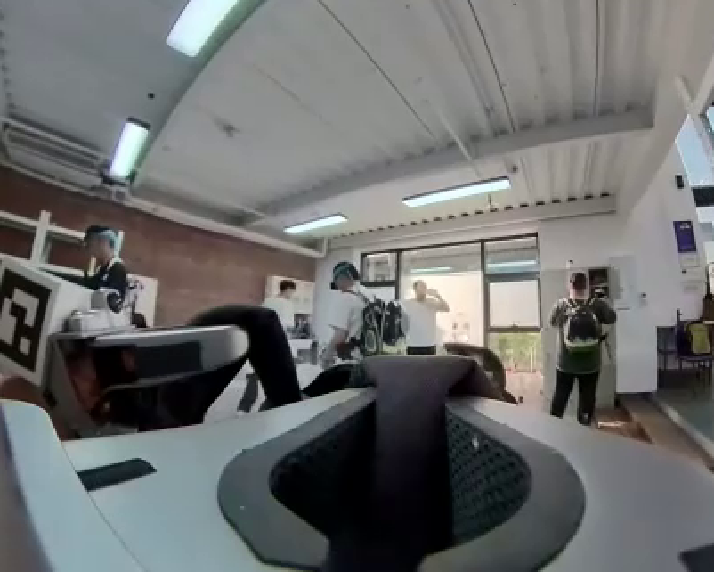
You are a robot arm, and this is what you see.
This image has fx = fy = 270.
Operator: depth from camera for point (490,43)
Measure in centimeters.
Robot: 116.8
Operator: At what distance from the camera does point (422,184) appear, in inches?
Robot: 127.8
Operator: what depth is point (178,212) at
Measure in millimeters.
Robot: 3825
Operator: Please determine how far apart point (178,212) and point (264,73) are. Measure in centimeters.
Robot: 299.4
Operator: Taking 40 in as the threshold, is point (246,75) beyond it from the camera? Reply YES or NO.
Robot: YES.
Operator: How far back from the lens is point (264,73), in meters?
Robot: 1.668
